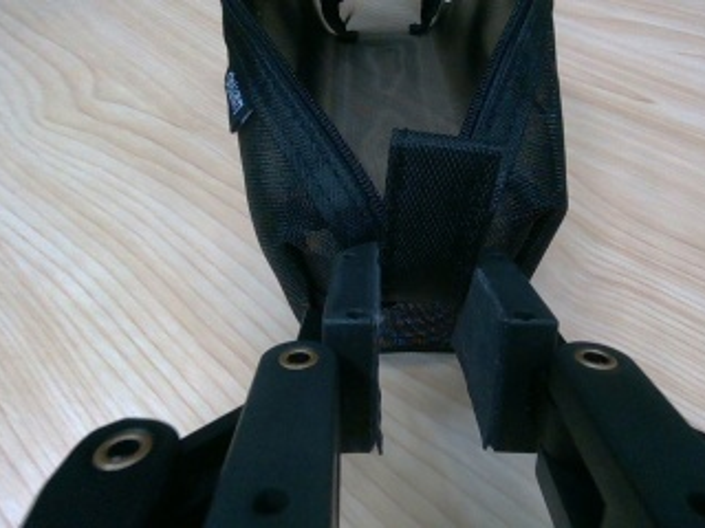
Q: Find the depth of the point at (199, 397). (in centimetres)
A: It's 14.6 cm away.
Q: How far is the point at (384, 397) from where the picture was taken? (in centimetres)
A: Roughly 14.0 cm from the viewpoint.
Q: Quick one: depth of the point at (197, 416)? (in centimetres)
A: Close to 14.2 cm.
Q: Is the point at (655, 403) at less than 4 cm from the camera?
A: No.
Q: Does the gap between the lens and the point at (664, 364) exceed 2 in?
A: Yes.
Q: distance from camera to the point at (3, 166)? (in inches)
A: Close to 8.7 in.
